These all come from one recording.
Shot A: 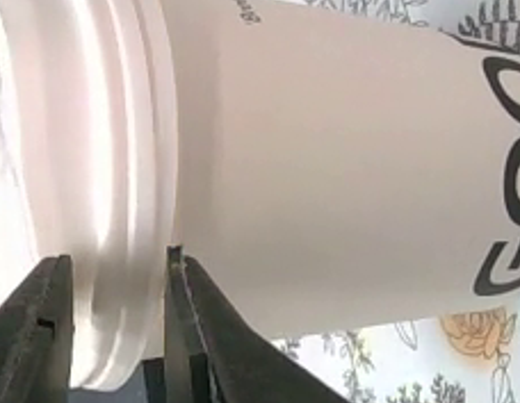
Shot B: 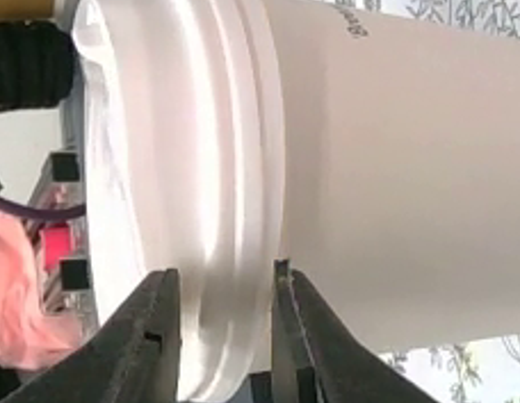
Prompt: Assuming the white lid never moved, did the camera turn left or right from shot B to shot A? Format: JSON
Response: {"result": "right"}

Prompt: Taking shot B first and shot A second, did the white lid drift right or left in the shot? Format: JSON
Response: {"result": "left"}

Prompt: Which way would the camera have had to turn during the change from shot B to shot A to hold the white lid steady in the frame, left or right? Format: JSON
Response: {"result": "left"}

